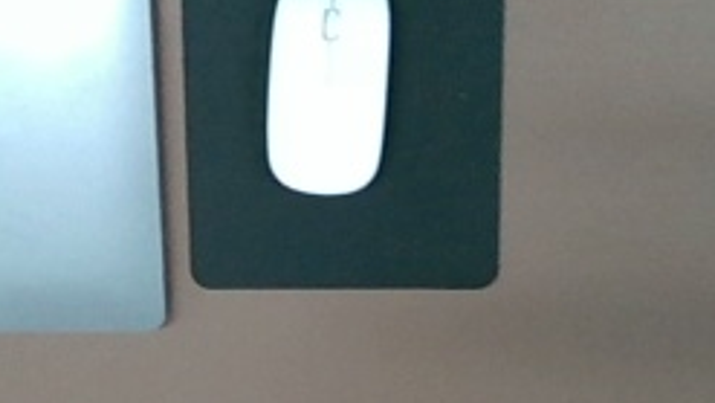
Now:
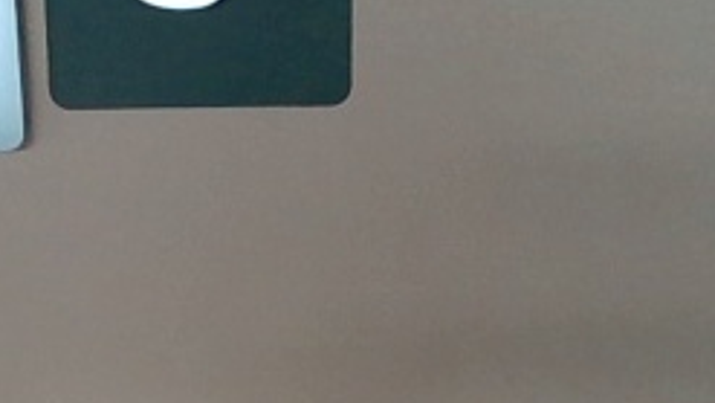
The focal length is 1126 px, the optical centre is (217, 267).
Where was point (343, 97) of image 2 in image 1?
[489, 279]
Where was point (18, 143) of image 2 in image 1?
[159, 322]
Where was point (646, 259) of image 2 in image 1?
out of view
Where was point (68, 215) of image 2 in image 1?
[207, 393]
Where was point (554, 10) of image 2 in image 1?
[713, 195]
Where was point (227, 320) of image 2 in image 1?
out of view
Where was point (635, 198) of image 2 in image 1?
out of view
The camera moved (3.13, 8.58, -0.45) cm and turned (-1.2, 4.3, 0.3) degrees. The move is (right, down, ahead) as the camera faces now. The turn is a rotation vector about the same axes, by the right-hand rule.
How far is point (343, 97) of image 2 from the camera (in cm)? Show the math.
Match in image 1: (489, 279)
Lens distortion: small
Without the rotation = (489, 279) rotated by (1.2, -4.3, -0.3) degrees = (401, 254)
Shift in y = 254 − 97 = 157 px
Pixels from centre = 254 − 267 = -13 px
Depth = (focal length × move down − pixels from centre × move ahead) ÷ shift = (1126 × 8.58 − (-13) × (-0.45)) ÷ 157 = (9661.08 − 5.85) ÷ 157 = 9655.23 ÷ 157 = 61.5 cm
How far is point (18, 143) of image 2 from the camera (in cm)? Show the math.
Match in image 1: (159, 322)
Lens distortion: small
Without the rotation = (159, 322) rotated by (1.2, -4.3, -0.3) degrees = (74, 299)
Shift in y = 299 − 143 = 156 px
Pixels from centre = 299 − 267 = 32 px
Depth = (focal length × move down − pixels from centre × move ahead) ÷ shift = (1126 × 8.58 − 32 × (-0.45)) ÷ 156 = (9661.08 − (-14.4)) ÷ 156 = 9675.48 ÷ 156 = 62.0 cm
